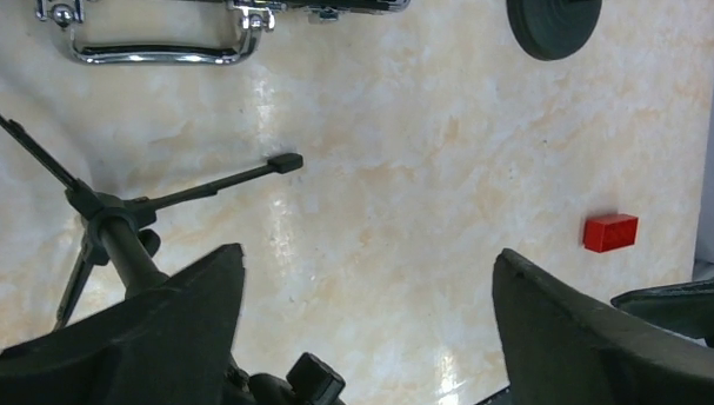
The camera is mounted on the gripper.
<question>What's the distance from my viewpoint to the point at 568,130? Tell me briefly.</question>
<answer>Looks like 490 mm.</answer>
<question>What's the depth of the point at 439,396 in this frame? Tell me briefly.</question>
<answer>Depth: 474 mm.</answer>
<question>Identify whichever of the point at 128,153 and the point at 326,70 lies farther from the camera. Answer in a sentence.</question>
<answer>It's the point at 326,70.</answer>
